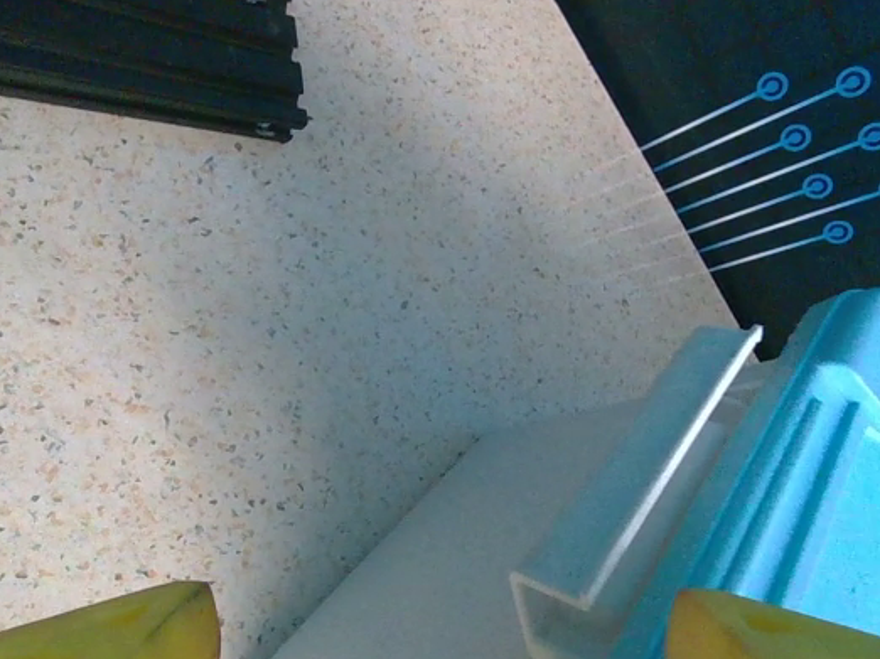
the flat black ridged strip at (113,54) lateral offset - 12 cm left.
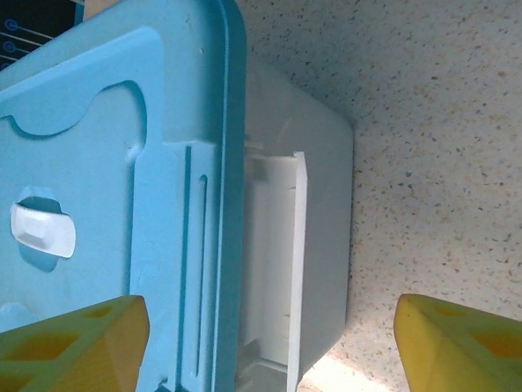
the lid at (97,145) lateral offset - 9 cm left.
